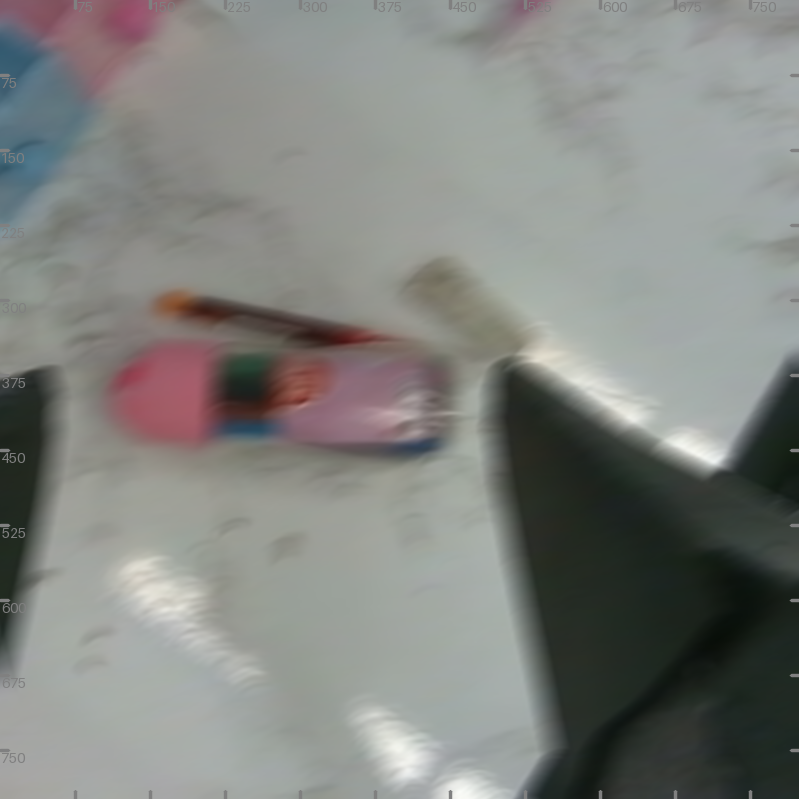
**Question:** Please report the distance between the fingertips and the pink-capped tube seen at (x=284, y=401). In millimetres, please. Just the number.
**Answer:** 210

